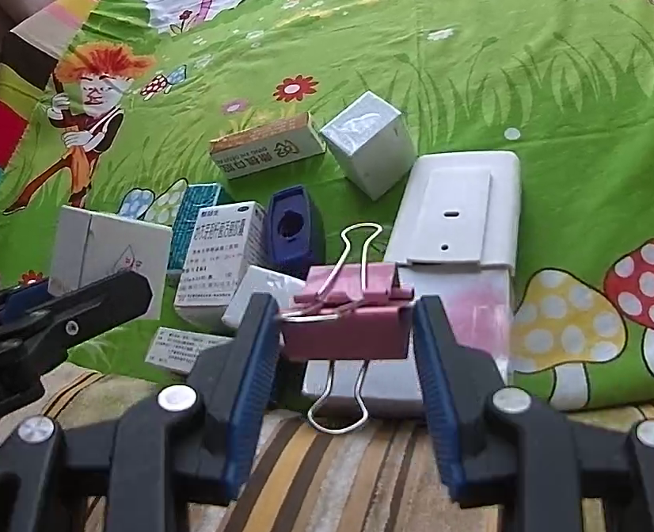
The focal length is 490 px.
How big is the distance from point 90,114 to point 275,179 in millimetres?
309

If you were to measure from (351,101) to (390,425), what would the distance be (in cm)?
23.9

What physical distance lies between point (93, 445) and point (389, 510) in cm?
11.6

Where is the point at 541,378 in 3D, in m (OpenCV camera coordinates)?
(0.097, 0.055, 0.206)

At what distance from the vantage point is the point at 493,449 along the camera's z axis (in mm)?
74

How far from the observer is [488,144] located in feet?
0.914

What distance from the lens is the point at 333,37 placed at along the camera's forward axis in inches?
15.68

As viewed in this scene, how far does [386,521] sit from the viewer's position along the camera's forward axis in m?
0.152

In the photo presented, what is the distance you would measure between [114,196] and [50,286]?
24.3 cm

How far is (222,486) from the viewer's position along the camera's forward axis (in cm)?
7.1

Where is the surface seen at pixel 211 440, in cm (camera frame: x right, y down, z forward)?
(-1.9, 3.0, 7.6)

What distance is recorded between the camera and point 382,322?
0.120m

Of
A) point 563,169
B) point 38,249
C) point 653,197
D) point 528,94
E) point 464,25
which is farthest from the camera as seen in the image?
point 38,249

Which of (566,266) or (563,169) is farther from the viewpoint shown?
(563,169)

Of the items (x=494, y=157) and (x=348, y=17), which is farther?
(x=348, y=17)

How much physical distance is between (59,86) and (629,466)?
611 millimetres

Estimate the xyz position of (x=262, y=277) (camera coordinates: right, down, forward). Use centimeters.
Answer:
(-3.2, 0.6, 24.3)

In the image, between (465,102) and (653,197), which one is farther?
(465,102)

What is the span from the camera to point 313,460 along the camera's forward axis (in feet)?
0.618

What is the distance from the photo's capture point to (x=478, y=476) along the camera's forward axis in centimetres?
6.9

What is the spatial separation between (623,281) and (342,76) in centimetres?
26.2

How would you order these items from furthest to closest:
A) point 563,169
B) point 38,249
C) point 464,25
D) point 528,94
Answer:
point 38,249 > point 464,25 > point 528,94 > point 563,169

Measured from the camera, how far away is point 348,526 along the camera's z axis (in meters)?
0.153
